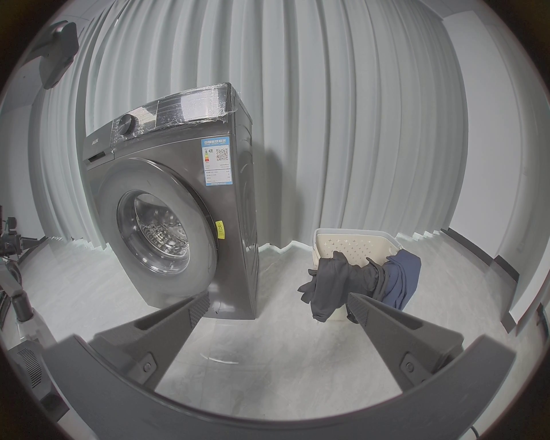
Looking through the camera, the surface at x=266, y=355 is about 45 cm away.
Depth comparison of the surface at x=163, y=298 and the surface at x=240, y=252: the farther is the surface at x=163, y=298.
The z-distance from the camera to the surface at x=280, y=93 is 67 cm.
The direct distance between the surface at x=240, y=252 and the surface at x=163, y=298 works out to 49 cm.
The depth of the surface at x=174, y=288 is 44 cm.
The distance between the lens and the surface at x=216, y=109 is 26 cm.
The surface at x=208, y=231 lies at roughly 33 cm from the camera.
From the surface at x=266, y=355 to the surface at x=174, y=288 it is 43 cm.
